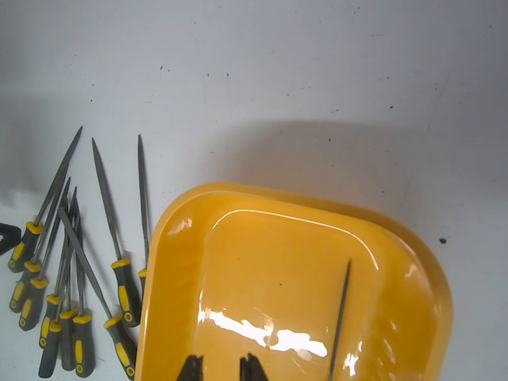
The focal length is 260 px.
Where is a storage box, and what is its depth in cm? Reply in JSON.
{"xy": [265, 272], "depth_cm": 21.2}
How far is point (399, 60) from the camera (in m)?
0.17
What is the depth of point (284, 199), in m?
0.14
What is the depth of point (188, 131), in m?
0.23
